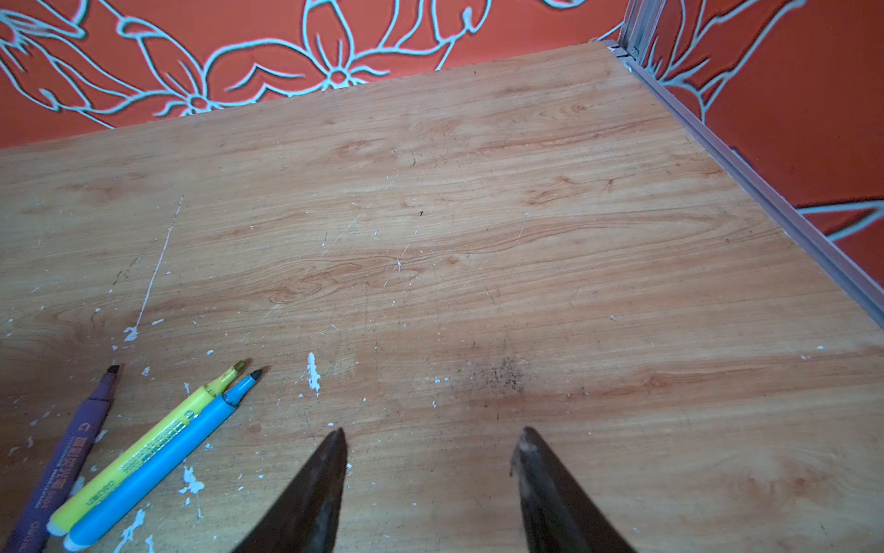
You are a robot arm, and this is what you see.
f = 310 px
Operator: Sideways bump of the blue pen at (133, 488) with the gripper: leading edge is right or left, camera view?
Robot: left
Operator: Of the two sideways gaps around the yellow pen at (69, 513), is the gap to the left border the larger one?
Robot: no
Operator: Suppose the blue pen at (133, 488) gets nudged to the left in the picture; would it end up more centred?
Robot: no
